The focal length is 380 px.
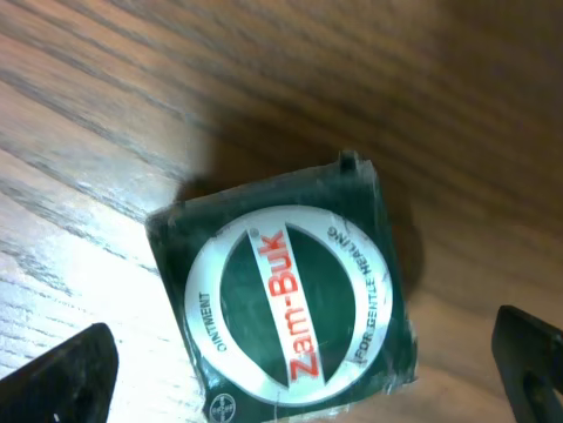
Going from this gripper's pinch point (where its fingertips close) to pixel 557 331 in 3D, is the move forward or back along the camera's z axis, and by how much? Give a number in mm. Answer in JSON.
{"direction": "back", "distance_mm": 24}

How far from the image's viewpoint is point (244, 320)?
0.310 feet

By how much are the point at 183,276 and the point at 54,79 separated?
0.227 ft

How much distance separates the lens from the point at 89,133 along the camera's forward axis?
114 millimetres

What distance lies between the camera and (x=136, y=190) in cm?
11.9

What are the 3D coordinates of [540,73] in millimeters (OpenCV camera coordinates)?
(80, -43, 113)

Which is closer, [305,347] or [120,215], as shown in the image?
[305,347]

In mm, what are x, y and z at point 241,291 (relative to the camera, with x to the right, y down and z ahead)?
(-10, 20, 94)

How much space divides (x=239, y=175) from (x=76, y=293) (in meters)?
0.07

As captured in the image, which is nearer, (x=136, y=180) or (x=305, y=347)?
(x=305, y=347)

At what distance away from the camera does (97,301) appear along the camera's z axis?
128 millimetres

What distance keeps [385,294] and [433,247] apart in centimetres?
4.0

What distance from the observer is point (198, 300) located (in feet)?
0.31

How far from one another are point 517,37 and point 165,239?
4.60 inches

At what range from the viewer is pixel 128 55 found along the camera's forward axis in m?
0.11

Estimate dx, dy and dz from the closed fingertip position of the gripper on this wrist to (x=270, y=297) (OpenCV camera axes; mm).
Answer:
(-6, -13, -1)

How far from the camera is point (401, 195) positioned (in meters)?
0.12

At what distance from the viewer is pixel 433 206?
12.3 centimetres

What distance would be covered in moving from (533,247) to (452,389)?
0.06 metres

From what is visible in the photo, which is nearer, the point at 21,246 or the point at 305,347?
the point at 305,347

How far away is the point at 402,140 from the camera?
0.386ft

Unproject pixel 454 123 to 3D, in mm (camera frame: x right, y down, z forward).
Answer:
(54, -27, 117)

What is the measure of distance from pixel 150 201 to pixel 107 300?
1.47 inches

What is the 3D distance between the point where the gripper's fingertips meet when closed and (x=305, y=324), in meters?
0.007

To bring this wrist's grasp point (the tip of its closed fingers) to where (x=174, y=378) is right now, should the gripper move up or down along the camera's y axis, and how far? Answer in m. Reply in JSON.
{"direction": "down", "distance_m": 0.025}
